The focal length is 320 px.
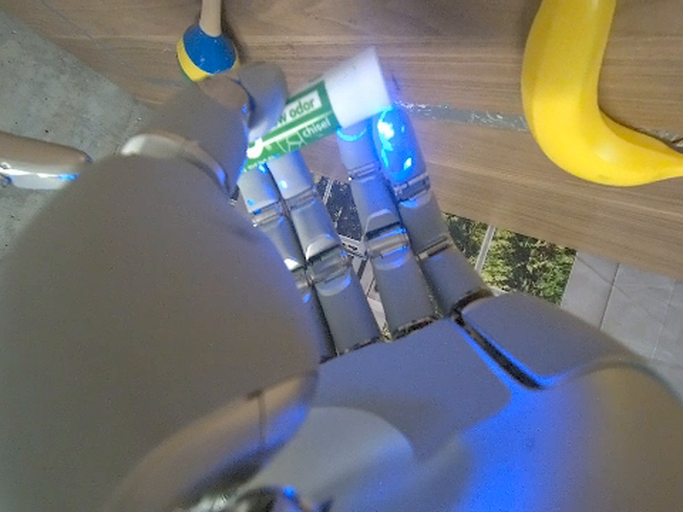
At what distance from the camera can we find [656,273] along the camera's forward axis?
379mm

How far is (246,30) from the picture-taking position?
0.999ft

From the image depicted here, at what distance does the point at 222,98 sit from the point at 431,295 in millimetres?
93

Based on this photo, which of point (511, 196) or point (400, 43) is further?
point (511, 196)

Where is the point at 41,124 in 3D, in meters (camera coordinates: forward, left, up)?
(0.705, 0.628, 0.254)

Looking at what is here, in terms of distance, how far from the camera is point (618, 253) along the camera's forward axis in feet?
1.25

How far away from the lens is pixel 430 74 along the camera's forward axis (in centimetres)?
24.2

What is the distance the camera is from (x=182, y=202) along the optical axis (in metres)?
0.06

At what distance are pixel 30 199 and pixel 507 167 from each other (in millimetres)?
933

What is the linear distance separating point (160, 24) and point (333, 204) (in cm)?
37.4

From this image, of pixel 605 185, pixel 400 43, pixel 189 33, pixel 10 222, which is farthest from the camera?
pixel 10 222

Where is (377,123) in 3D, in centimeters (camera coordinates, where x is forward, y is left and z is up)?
(12.1, -1.4, 4.6)

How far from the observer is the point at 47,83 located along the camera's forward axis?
0.69 meters

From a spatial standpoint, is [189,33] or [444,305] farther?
[189,33]

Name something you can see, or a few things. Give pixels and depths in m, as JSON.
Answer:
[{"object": "green label", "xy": [320, 108], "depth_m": 0.123}]

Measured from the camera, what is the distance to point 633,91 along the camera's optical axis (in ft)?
0.58

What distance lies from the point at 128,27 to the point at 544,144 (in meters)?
0.51

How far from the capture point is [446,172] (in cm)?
39.2
